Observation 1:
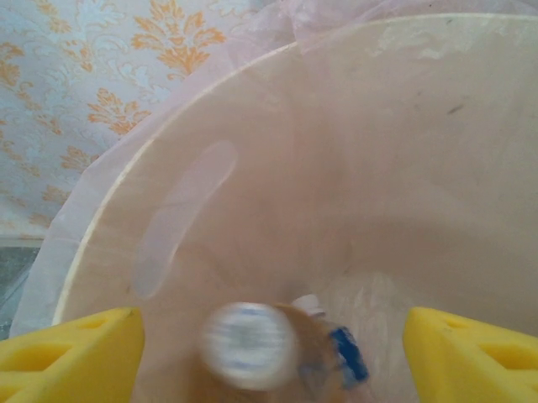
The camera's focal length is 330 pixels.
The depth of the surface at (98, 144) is 29.4 cm.
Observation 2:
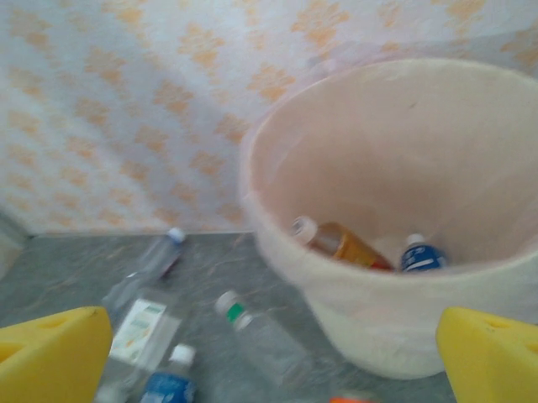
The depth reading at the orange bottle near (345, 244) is 38.3 cm.
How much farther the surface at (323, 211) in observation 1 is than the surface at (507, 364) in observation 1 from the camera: 18.5 cm.
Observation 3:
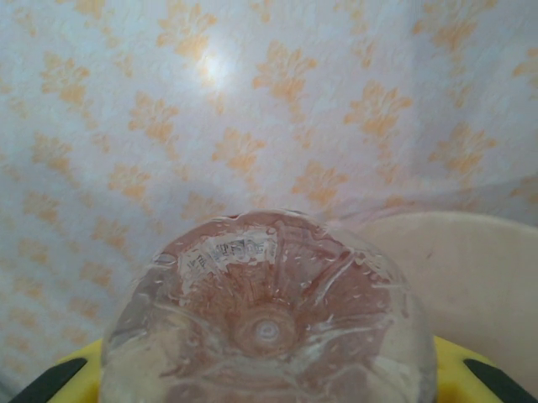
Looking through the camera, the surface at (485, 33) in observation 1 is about 15.8 cm away.
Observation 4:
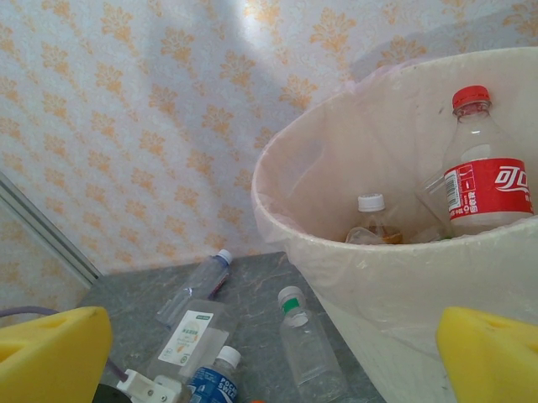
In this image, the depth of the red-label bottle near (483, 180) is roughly 26.7 cm.
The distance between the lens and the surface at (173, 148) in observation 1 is 14.0 cm.
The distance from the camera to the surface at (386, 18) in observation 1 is 17.4 cm.
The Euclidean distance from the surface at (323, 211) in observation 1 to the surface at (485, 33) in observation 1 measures 14.9 cm.
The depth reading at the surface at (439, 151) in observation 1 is 21.4 cm.
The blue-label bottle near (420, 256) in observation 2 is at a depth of 44.7 cm.
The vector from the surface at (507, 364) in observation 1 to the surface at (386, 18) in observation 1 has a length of 16.9 cm.
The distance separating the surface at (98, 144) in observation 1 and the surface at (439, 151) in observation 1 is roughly 27.8 cm.
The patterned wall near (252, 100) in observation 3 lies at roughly 31.6 cm from the camera.
